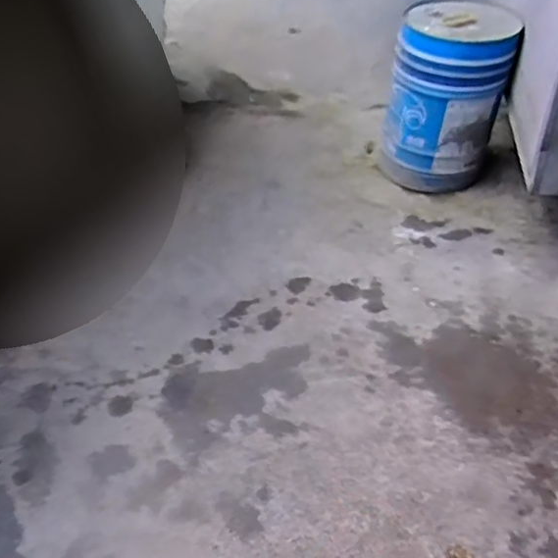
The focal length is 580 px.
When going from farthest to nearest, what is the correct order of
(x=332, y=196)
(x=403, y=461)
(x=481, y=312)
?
(x=332, y=196) > (x=481, y=312) > (x=403, y=461)

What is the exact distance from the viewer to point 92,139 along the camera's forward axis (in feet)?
4.717

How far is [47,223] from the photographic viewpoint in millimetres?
1426

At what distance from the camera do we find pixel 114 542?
2.638ft

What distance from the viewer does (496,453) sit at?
0.963 metres

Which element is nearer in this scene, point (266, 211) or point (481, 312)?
point (481, 312)

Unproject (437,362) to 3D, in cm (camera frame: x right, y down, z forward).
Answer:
(30.6, 16.6, 112.7)

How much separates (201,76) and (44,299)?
1073 millimetres

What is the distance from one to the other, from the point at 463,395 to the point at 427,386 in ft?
0.215

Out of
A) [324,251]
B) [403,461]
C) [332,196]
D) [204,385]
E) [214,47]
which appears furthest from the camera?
[214,47]

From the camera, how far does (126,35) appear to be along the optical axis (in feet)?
4.337

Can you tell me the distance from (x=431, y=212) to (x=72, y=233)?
0.916 m

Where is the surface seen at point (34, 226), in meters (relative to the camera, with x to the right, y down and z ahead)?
(-0.576, -0.116, 1.392)

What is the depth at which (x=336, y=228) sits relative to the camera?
4.963 feet

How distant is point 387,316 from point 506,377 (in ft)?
0.857

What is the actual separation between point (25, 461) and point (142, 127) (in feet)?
2.908

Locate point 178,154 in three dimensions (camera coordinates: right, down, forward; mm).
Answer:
(-276, -324, 1662)

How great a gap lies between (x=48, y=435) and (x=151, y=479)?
217mm

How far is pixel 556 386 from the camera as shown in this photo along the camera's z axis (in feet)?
3.616

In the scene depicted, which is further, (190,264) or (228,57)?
(228,57)

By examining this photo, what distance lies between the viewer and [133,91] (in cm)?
143.9

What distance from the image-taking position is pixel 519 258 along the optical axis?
4.714ft
